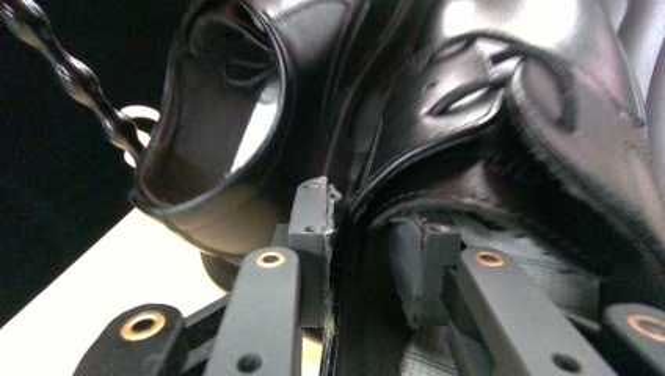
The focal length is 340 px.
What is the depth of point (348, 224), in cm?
8.2
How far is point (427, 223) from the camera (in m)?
0.081
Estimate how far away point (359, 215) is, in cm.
8.2
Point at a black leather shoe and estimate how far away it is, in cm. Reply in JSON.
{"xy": [239, 88], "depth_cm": 20.6}
